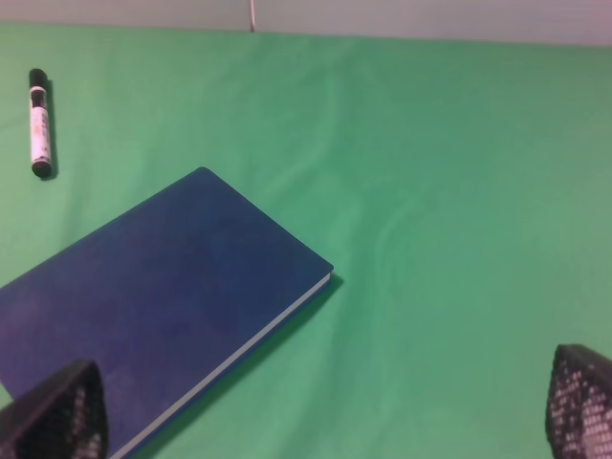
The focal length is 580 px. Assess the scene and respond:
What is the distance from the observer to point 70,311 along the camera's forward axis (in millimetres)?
399

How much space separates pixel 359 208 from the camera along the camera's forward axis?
485mm

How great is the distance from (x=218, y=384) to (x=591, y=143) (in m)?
0.41

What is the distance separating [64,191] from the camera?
48.9 centimetres

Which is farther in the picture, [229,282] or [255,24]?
[255,24]

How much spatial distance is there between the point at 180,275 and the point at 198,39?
1.087ft

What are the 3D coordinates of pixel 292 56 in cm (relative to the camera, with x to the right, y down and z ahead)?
(-1.7, -18.7, 62.9)

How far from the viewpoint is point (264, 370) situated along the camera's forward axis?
1.271 ft

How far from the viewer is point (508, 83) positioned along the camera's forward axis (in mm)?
605

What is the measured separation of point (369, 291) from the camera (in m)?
0.43

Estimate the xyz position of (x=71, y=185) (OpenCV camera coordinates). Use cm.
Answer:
(-20.0, -3.8, 49.5)

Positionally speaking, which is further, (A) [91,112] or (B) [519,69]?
(B) [519,69]

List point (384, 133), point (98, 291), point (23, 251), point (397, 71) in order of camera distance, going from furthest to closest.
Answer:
point (397, 71), point (384, 133), point (23, 251), point (98, 291)

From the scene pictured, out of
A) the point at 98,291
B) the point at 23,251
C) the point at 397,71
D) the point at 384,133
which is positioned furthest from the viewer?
the point at 397,71

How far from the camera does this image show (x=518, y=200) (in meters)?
0.50

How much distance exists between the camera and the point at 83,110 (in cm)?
55.9

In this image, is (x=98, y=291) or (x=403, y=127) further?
(x=403, y=127)

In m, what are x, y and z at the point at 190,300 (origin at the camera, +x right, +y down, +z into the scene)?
(-0.082, 0.049, 0.407)

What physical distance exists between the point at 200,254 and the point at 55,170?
169mm

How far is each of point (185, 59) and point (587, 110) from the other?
1.352ft

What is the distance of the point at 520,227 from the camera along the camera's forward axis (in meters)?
0.48

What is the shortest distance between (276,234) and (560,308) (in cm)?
21.5

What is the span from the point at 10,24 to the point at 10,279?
14.46 inches
